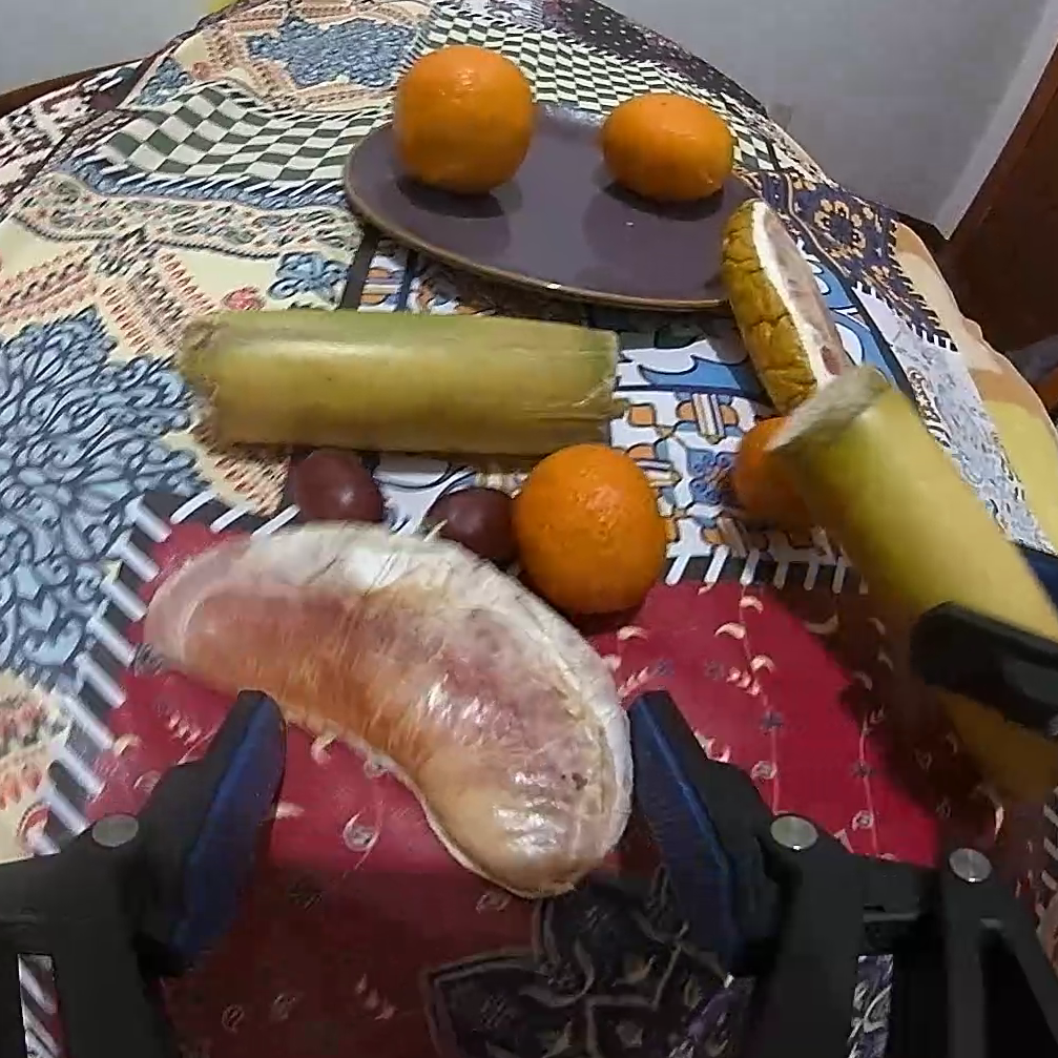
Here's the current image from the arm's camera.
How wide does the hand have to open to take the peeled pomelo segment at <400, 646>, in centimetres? 4.2 cm
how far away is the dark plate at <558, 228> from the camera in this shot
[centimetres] 24.0 cm
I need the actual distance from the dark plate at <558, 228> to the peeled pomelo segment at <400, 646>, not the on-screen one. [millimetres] 197 mm
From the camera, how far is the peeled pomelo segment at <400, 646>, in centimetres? 11.9 cm
